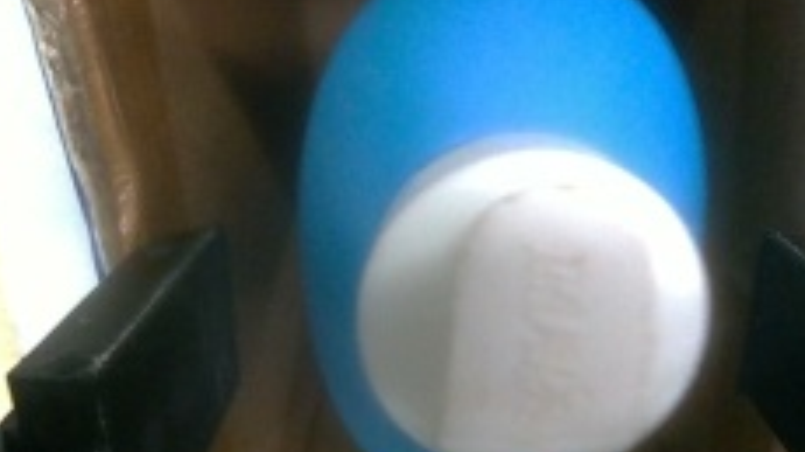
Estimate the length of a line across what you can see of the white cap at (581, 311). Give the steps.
True size ≈ 3.1 cm
Opposite edges: (358, 311), (705, 311)
Size in the image = 705 − 358 = 347 px
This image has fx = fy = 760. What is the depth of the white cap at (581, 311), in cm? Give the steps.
Distance = focal length × true size / size in the image = 760 × 3.1 / 347 = 6.8 cm
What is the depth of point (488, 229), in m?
0.064
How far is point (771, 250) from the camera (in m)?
0.088
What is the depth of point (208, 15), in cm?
12.9
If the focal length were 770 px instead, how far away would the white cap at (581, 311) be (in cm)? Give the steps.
Distance = focal length × true size / size in the image = 770 × 3.1 / 347 = 6.9 cm
